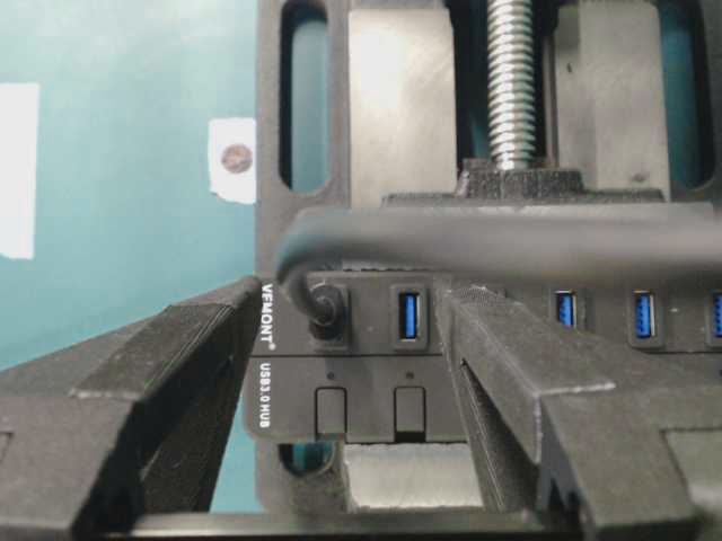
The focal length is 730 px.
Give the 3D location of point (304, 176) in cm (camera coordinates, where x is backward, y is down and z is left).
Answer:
(-25.5, -3.6, 1.8)

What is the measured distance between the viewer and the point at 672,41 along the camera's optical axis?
258mm

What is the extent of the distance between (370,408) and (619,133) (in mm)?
115

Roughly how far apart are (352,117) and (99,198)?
0.311 feet

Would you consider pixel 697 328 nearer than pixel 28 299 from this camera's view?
Yes

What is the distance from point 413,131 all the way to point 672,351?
0.10m

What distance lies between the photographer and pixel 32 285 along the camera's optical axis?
9.90 inches

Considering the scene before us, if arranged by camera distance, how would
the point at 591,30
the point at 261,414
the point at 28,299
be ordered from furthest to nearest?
1. the point at 28,299
2. the point at 591,30
3. the point at 261,414

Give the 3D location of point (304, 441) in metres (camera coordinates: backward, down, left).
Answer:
(-0.191, 0.042, 0.014)

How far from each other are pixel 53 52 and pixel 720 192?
9.21 inches

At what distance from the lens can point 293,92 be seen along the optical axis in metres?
0.26

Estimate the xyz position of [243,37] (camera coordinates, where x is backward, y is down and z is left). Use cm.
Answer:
(-25.9, -8.6, 4.0)

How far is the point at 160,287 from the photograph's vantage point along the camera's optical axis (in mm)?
251

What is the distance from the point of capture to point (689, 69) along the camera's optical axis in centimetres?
25.7

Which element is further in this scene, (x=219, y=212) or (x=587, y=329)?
(x=219, y=212)

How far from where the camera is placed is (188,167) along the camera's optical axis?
0.26m

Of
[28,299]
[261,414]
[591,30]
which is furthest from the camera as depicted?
[28,299]

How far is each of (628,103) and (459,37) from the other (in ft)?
0.20

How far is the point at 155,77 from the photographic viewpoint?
0.847 ft

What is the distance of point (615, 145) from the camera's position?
224 millimetres

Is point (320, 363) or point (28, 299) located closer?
point (320, 363)

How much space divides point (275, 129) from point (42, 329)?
10.5 cm

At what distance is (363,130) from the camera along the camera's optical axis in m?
0.23
